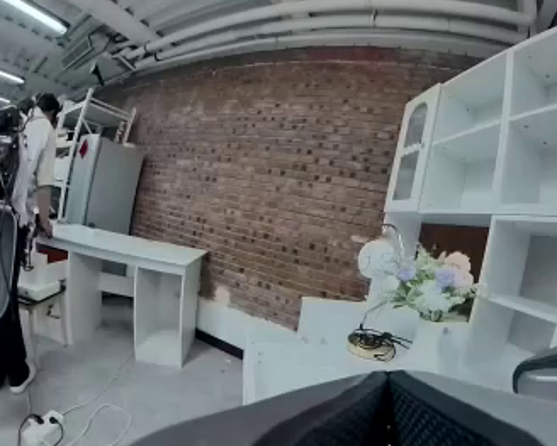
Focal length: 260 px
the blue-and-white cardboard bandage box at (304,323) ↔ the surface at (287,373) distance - Blue-and-white cardboard bandage box not found.
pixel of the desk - (330,326)
